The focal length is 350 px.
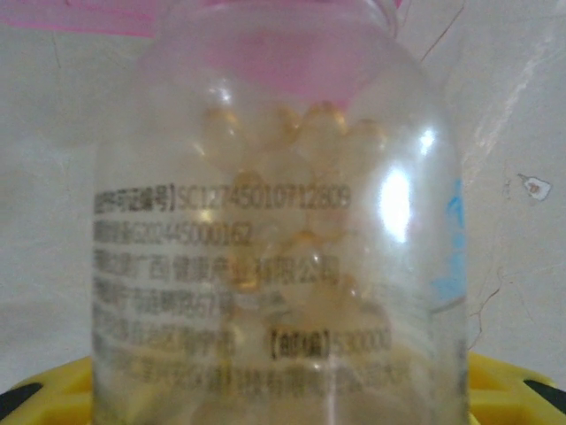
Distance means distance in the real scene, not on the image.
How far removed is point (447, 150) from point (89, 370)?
100 mm

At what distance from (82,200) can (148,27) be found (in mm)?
60

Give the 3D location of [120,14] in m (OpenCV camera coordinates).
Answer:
(-0.040, -0.051, 0.088)

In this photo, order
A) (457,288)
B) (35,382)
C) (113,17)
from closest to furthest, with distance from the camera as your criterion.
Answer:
(35,382), (113,17), (457,288)

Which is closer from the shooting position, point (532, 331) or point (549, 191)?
point (549, 191)

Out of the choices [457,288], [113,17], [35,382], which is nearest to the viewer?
[35,382]

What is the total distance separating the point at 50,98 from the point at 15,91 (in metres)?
0.010

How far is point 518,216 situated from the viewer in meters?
0.104

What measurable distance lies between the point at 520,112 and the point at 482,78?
0.014 m

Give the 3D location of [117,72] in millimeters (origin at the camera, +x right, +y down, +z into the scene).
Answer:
(-44, -39, 94)

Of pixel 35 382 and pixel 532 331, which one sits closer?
pixel 35 382

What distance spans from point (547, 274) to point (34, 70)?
0.169 m

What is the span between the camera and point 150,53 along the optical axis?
0.091 metres

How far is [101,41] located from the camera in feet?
0.299

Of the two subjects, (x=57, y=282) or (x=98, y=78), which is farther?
(x=57, y=282)

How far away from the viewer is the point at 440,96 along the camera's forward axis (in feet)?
0.297

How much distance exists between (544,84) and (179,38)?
3.66 inches

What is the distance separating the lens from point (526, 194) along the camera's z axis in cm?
10.1

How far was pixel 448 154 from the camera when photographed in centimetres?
9.6

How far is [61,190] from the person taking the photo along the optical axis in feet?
0.371

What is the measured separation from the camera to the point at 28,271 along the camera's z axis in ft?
0.429

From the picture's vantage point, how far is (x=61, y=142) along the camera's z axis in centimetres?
10.5

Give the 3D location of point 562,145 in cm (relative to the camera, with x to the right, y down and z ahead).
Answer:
(7.8, -1.9, 9.4)
